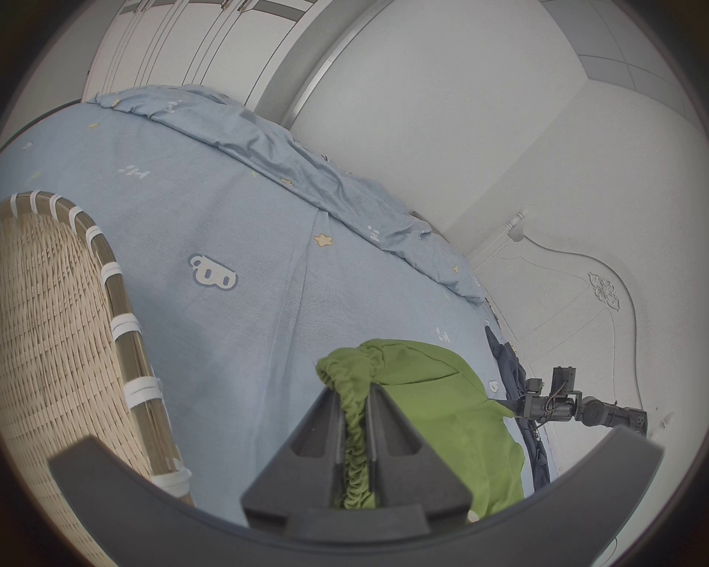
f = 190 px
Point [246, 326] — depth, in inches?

6 inches

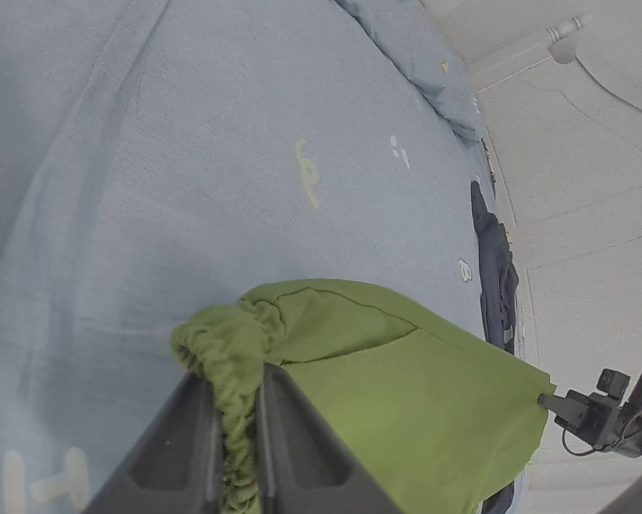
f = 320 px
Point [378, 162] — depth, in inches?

13 inches

